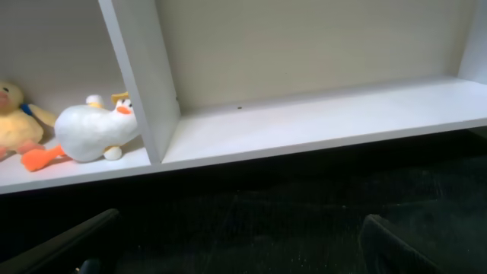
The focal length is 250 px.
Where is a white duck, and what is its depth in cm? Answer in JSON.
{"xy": [93, 129], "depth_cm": 31.4}
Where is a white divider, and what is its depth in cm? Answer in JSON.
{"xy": [129, 14], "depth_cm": 28.0}
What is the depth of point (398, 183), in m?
0.35
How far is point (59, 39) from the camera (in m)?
0.38
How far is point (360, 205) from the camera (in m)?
0.33
